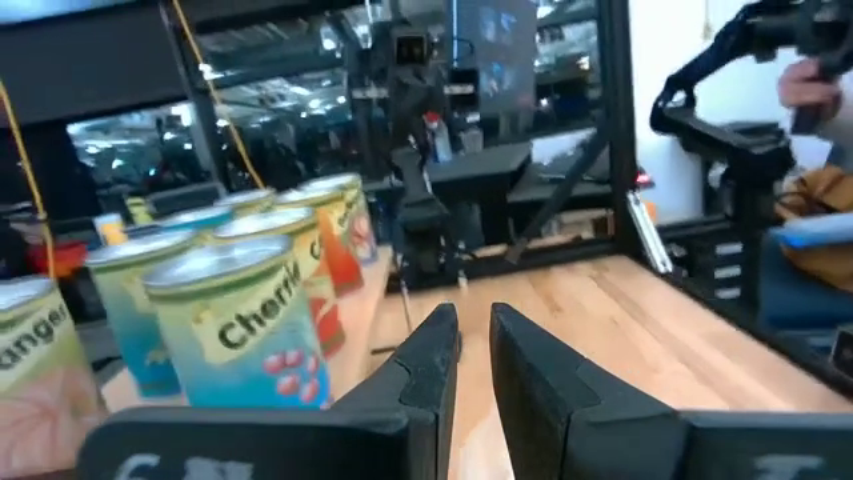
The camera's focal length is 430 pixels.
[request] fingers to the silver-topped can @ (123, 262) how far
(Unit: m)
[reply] Approx. 0.242 metres
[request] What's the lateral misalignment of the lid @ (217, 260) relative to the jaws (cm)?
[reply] 10.6 centimetres to the left
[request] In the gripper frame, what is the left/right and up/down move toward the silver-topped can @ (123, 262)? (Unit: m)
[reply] 0.194 metres to the left, 0.042 metres down
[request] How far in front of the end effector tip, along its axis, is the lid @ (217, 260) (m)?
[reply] Approx. 0.082 metres
